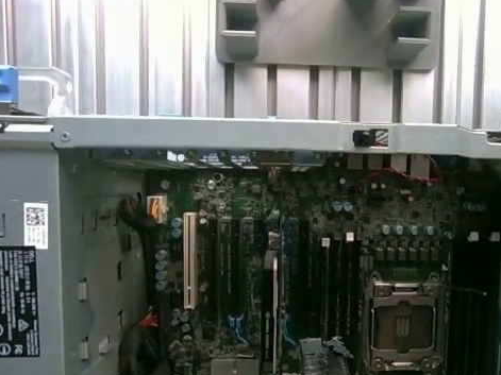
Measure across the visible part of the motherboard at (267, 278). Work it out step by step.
Actual size ≈ 29.2 cm
Opposite edges: (155, 282), (470, 273)
Size in the image = sqrt((470 - 155)^2 + (282 - 273)^2) = 315 px
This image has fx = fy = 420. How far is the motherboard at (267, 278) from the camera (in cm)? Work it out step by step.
Depth = focal length * actual size / size in the image = 420 * 29.2 / 315 = 38.9 cm
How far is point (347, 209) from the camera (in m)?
0.379
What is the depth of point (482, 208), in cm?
38.5
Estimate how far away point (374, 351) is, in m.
0.392
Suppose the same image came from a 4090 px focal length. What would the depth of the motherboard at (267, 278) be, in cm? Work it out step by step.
Depth = focal length * actual size / size in the image = 4090 * 29.2 / 315 = 379.1 cm
